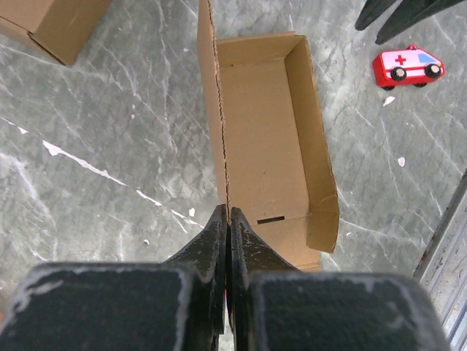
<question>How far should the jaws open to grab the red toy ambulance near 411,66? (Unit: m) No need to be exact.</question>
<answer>0.04 m</answer>
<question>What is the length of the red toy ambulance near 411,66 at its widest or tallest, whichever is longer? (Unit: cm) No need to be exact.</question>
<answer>7 cm</answer>
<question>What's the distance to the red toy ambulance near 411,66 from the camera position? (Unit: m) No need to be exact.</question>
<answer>0.31 m</answer>
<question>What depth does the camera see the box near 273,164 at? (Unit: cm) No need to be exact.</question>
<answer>32 cm</answer>
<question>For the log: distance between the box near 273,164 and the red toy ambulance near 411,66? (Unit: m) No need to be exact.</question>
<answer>0.18 m</answer>
